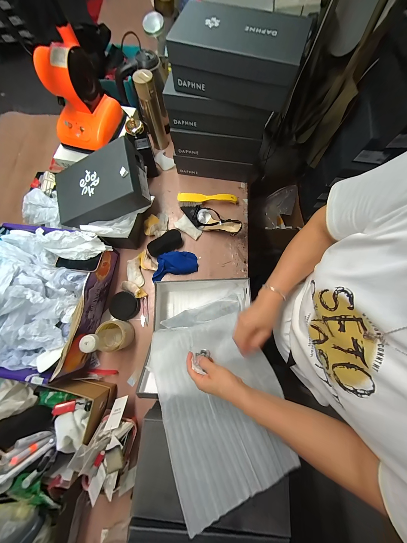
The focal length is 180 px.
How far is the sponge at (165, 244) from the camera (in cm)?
66.5
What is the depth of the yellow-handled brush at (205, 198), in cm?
70.9
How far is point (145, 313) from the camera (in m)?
0.618
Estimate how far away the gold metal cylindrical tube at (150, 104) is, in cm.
69.5
